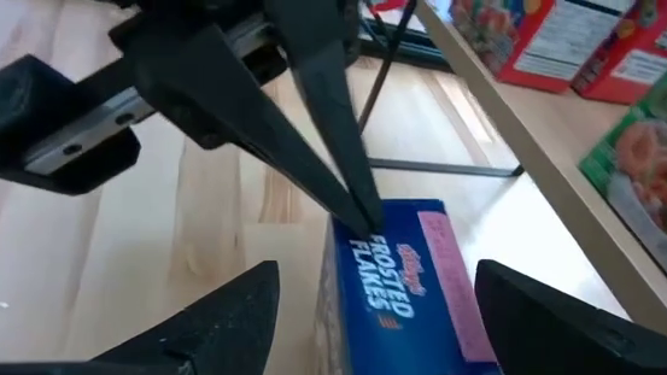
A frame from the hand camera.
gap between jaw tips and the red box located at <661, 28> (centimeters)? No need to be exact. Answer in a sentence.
From the end effector fingertips to the red box located at <661, 28> it is 19 cm.
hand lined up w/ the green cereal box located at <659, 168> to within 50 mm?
no
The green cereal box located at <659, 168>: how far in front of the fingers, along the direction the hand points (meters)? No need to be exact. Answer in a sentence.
The green cereal box located at <659, 168> lies ahead of the gripper tips, along the gripper axis, by 0.03 m.
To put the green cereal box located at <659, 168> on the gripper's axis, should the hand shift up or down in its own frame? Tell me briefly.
The gripper should go up.
